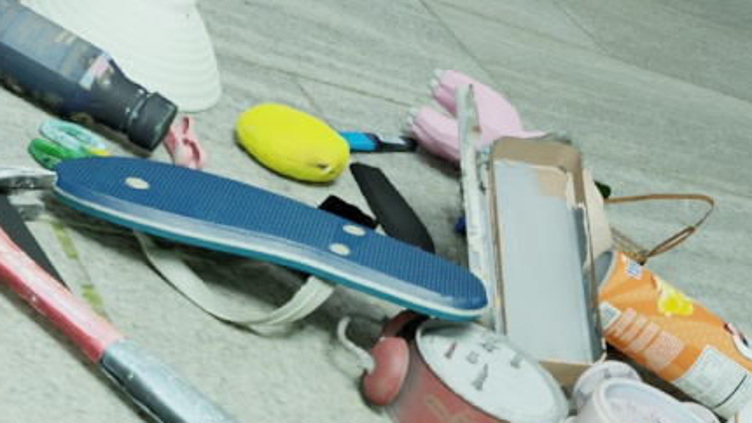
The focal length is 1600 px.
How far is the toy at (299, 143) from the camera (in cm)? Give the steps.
Edges: (237, 119), (347, 167)
True size ≈ 9.4 cm
Apparent size = √((347 - 237)² + (167 - 119)²) = 120 px
Depth = focal length · true size / apparent size = 1600 · 9.4 / 120 = 125.3 cm
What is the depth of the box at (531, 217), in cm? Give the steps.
Edges: (459, 86), (571, 383)
True size ≈ 23.1 cm
Apparent size = √((571 - 459)² + (383 - 86)²) = 317 px
Depth = focal length · true size / apparent size = 1600 · 23.1 / 317 = 116.6 cm
